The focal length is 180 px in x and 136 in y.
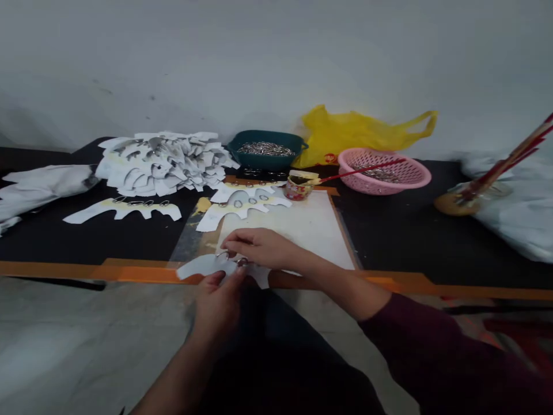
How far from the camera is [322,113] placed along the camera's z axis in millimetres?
529

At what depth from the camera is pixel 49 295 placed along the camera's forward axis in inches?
27.86

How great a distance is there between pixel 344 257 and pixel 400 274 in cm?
10.3

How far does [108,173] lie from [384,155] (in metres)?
0.778

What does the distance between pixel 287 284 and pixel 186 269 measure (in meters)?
0.168

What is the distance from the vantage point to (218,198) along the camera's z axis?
1.400 feet

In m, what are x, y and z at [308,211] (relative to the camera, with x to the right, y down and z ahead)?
(0.076, 0.012, 0.454)

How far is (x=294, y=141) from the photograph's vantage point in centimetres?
64.7

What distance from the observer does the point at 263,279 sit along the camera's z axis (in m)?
0.286

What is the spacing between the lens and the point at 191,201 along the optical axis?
413 millimetres

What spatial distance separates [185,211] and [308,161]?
0.410 metres

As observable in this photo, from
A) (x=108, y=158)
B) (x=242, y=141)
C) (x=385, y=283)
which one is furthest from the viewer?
(x=242, y=141)

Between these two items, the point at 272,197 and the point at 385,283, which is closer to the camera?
the point at 385,283

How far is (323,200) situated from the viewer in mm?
491

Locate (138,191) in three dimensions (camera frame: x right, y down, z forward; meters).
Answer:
(-0.333, -0.051, 0.396)

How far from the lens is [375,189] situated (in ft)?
1.639

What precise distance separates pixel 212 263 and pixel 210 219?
0.152 meters

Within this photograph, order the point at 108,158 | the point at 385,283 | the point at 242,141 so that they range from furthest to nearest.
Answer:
1. the point at 242,141
2. the point at 108,158
3. the point at 385,283

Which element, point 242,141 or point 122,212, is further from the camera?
point 242,141

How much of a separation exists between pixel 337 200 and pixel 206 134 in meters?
0.456

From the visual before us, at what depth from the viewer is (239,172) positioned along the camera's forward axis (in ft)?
1.777

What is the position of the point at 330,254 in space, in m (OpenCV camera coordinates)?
(0.105, 0.126, 0.376)
